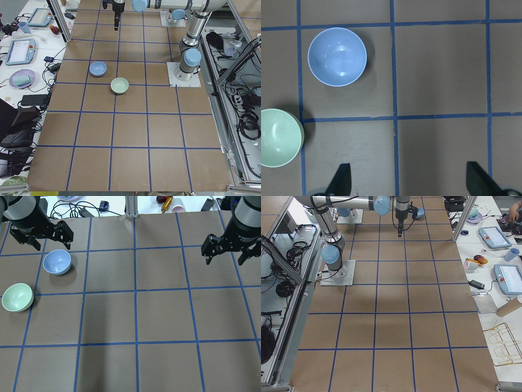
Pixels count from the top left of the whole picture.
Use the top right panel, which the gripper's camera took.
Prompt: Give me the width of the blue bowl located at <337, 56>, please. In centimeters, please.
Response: 13.6 centimeters

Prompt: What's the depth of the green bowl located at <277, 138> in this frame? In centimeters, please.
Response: 48.2 centimeters

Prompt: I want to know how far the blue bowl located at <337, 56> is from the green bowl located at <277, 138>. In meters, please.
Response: 0.259 meters

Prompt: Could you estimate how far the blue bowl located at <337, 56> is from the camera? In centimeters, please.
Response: 48.0 centimeters

